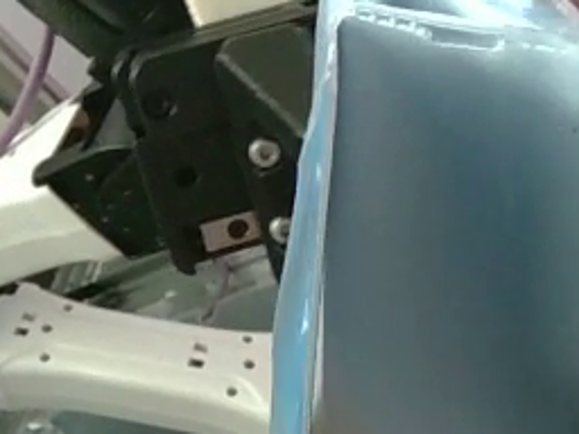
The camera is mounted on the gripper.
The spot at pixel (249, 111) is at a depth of 20.6cm.
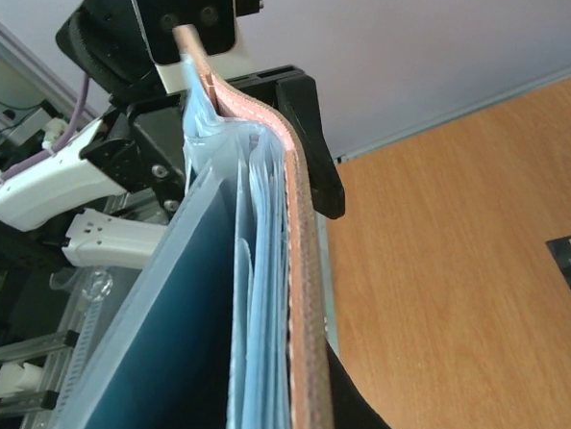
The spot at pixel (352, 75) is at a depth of 62.5cm.
